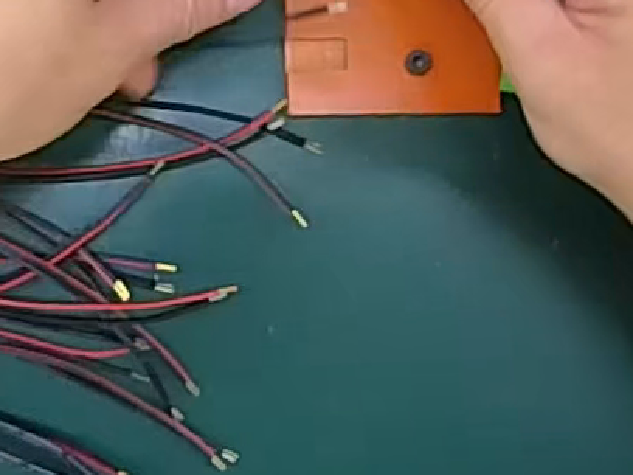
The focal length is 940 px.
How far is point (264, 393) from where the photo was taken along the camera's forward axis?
0.337 metres

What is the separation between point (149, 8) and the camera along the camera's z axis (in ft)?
0.850

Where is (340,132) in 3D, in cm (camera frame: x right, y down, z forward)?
(0.8, -3.7, 33.4)

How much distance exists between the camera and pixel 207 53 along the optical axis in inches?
12.97

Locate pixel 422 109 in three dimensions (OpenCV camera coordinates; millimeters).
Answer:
(37, -45, 334)

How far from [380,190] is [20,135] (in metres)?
0.141

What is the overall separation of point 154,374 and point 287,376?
0.156 feet

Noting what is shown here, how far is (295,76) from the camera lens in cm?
32.6

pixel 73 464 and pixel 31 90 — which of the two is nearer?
pixel 31 90

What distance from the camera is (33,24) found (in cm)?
22.9

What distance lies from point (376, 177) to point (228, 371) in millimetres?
87

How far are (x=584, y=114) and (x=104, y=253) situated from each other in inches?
6.47

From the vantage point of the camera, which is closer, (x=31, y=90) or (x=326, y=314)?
(x=31, y=90)

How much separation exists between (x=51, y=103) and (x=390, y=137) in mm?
134

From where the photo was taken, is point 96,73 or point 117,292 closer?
point 96,73

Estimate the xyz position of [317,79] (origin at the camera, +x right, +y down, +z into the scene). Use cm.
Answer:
(0.0, -5.5, 32.8)

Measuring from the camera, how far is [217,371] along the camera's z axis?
0.334 metres

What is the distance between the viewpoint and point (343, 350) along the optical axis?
1.114 ft

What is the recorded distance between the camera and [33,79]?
0.234m

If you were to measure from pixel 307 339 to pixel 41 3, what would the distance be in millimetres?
159

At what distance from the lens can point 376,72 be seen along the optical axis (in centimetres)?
33.1
